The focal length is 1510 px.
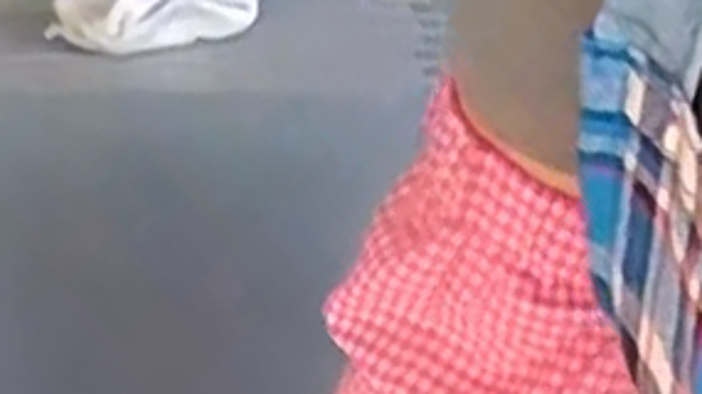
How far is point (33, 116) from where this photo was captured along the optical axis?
33.75 inches

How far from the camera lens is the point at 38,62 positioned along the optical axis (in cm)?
86.8

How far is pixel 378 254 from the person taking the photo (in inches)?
15.40

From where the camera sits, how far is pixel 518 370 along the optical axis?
1.247 feet

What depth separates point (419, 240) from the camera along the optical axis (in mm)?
378

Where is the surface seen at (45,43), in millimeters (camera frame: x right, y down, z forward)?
(-178, -90, 874)

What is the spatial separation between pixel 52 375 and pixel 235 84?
0.207 m

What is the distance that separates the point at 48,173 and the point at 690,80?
65.3cm

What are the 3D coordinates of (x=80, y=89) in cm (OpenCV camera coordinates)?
(-15.6, -6.2, 86.6)

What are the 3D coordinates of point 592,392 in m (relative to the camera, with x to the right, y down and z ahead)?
(0.058, 0.047, 0.372)

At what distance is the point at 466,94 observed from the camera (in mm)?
361

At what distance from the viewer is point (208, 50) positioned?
2.960 ft

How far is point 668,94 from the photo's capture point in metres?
0.258

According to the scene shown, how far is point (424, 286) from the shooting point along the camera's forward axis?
1.256 ft
